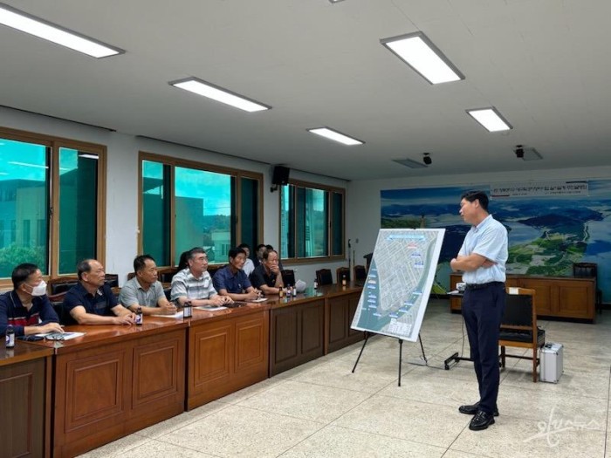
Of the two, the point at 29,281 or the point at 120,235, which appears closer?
the point at 29,281

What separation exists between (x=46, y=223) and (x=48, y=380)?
3.70 meters

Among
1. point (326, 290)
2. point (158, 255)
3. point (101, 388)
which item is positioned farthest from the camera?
point (158, 255)

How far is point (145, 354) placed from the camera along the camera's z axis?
11.3ft

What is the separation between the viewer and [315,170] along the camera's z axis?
10469mm

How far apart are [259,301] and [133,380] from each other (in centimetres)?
179

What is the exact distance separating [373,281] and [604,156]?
20.3 ft

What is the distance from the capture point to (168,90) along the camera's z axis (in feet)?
15.8

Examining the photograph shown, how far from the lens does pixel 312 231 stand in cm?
1131

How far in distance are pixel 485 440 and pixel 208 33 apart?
3415mm

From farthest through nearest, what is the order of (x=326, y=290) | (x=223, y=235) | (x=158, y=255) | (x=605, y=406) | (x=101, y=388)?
(x=223, y=235) > (x=158, y=255) > (x=326, y=290) > (x=605, y=406) > (x=101, y=388)

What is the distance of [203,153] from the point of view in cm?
811

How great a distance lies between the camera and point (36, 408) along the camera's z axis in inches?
109

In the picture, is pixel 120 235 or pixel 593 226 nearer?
pixel 120 235

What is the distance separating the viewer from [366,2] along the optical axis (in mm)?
3029

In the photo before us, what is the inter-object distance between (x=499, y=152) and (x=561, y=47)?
4743 mm

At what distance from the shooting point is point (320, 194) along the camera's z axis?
11.7 metres

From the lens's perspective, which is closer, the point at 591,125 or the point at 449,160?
the point at 591,125

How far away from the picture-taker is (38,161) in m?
5.96

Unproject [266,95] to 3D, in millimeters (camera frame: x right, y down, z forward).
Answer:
(-396, -1362, 5004)

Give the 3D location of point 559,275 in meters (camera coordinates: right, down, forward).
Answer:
(5.27, 0.96, 10.16)

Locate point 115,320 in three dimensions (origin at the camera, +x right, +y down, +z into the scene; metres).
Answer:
(-1.40, 0.68, 3.62)

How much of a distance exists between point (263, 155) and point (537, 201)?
5.97 meters
